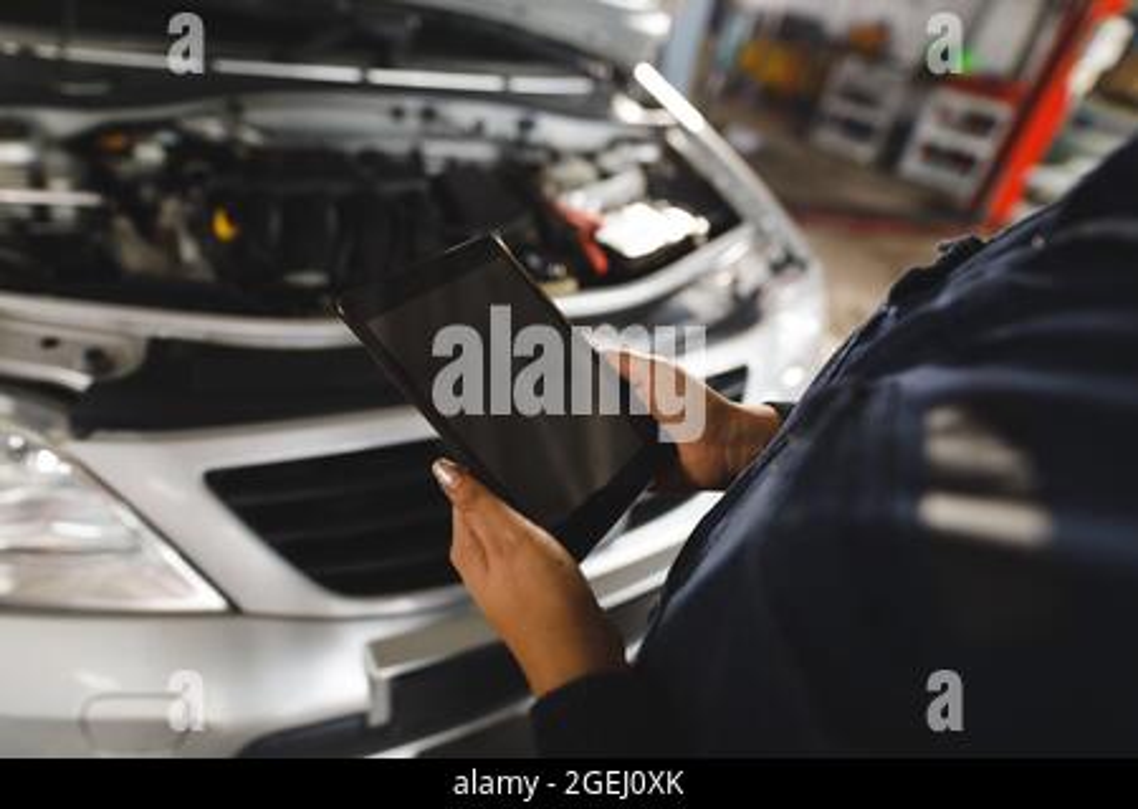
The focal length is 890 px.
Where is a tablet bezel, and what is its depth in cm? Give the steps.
Position in the image: (446, 274)
Edge pixels: (393, 276), (625, 509)
Size in pixels = sqrt((625 - 393)^2 + (509 - 276)^2) = 329 px
Physical size ≈ 20.0 cm
Depth = focal length * physical size / size in pixels = 890 * 20.0 / 329 = 54.1 cm
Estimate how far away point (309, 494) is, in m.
0.565
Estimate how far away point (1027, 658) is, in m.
0.295
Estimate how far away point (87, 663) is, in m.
0.515
